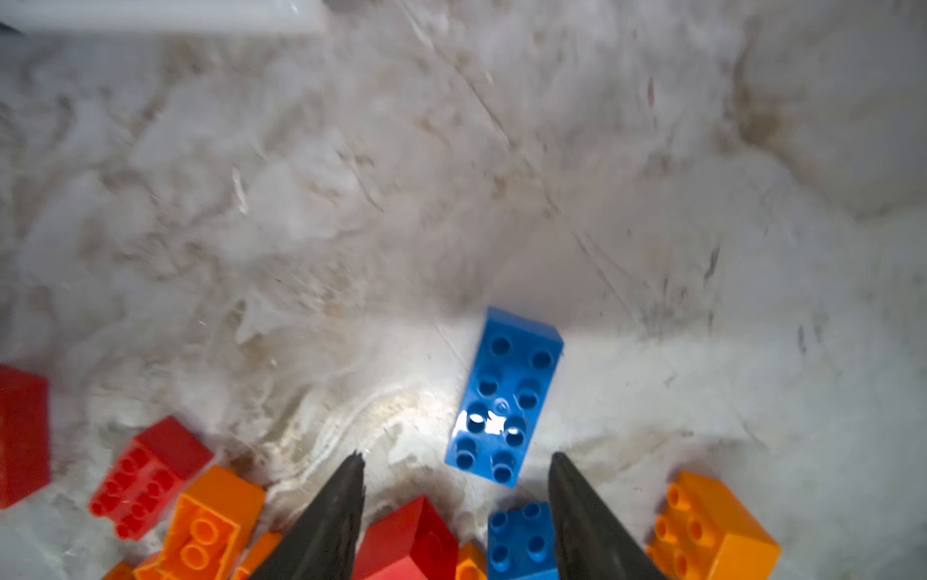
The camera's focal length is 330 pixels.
> After a 0.021 m push forward along its pointing axis, is the end effector still shy of the blue brick seen at 519,345?
yes
> From the wrist camera view, how far is the orange brick seen at 712,542 from the fingertips? Answer in m. Tell me briefly.
About 0.11 m from the orange brick seen at 712,542.
> The gripper must shift which way to line up with the blue brick seen at 519,345, left or right? Tell me briefly.
The blue brick seen at 519,345? right.
> My camera shows the blue brick seen at 519,345; should I move up or down in this frame to point straight at it? Answer in a sentence.
Go up to aim at the blue brick seen at 519,345.
